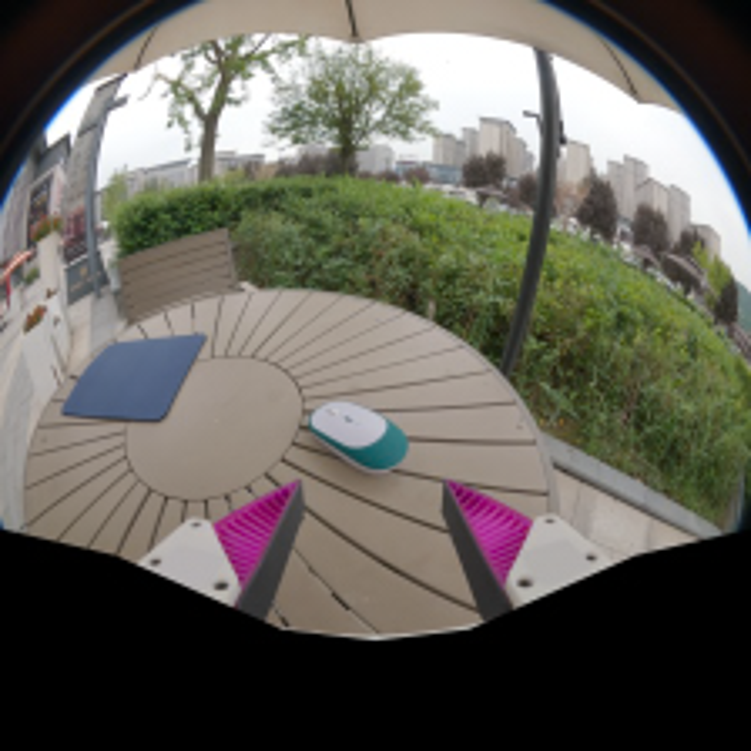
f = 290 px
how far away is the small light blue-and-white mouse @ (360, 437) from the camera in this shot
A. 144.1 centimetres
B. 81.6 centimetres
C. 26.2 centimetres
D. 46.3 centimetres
C
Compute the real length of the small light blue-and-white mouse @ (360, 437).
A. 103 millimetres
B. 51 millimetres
A
